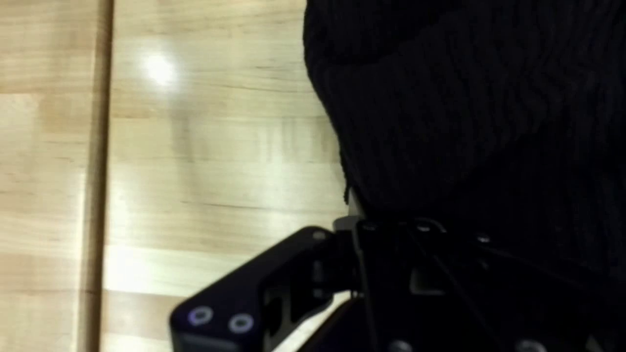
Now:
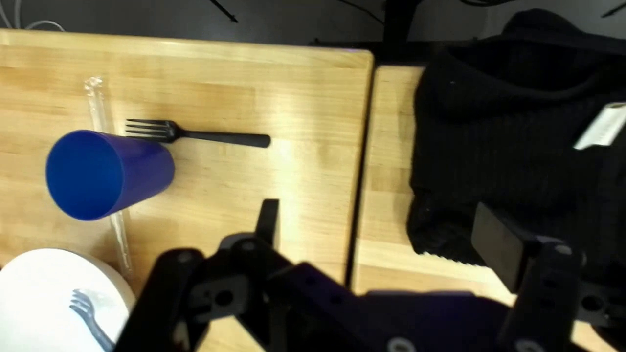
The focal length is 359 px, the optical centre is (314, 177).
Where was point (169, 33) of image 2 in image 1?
hidden
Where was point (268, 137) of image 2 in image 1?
out of view
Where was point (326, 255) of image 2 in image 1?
[58, 277]
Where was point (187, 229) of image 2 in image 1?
out of view
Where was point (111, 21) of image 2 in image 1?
hidden
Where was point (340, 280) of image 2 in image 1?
[81, 319]
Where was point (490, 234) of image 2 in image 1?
on the gripper
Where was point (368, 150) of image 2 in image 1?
[110, 97]
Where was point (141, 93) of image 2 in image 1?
out of view
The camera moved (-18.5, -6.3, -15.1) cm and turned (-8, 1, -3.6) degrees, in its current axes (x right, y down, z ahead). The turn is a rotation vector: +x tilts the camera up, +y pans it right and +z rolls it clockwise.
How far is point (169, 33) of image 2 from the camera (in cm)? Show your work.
In image 1: hidden, so can't triangulate
Depth by eye ≈ 128.4 cm
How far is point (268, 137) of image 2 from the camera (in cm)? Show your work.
In image 1: out of view, so can't triangulate
Depth by eye ≈ 38.0 cm
